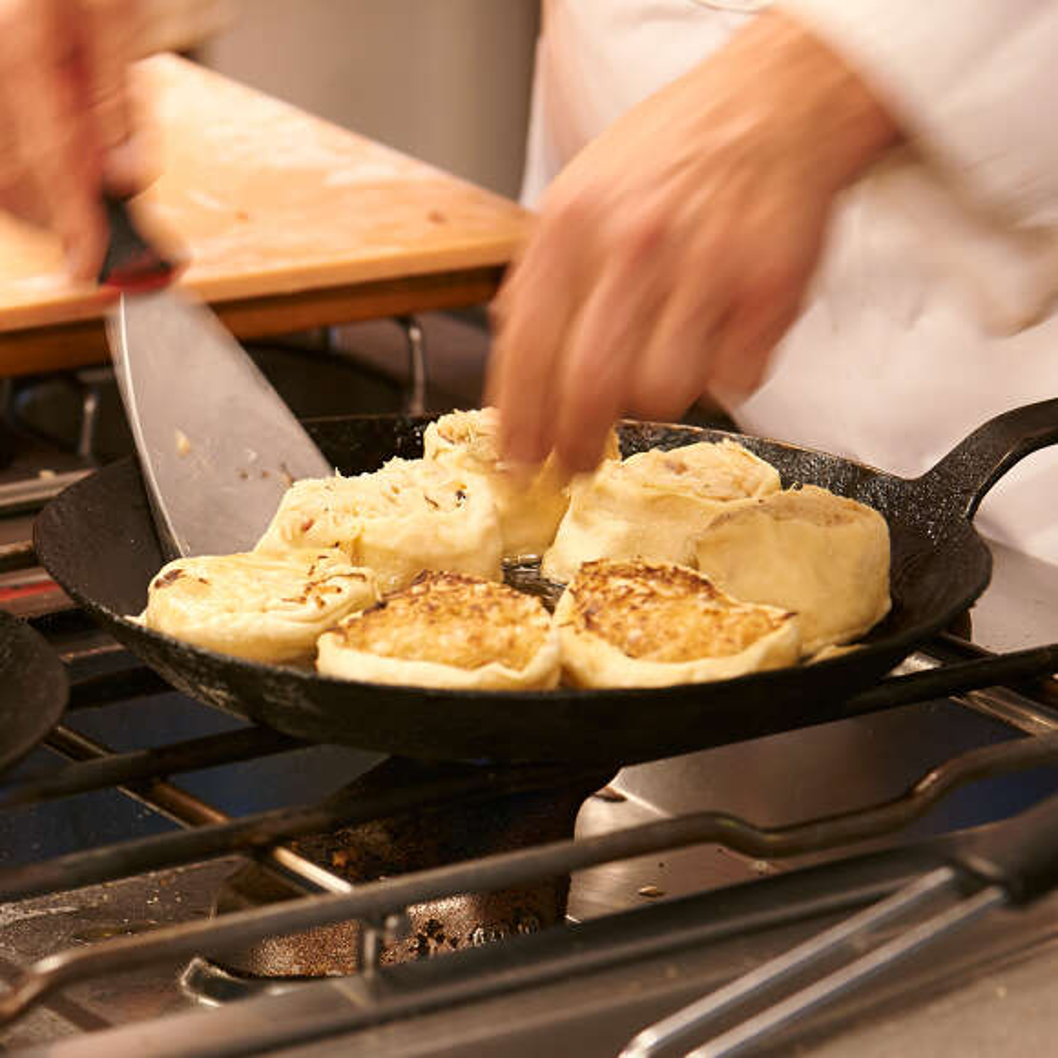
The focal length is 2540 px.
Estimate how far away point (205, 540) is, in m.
0.819
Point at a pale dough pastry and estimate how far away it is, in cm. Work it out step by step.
Pixel: (394, 522)
Endpoints: (276, 515), (498, 529)
Span in pixels = √((498 − 276)² + (529 − 515)²) = 222 px
Physical span ≈ 7.0 cm
Depth = focal length × physical span ÷ span in pixels = 2540 × 7.0 ÷ 222 = 80.1 cm
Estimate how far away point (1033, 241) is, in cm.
84.5
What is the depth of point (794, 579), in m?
0.763
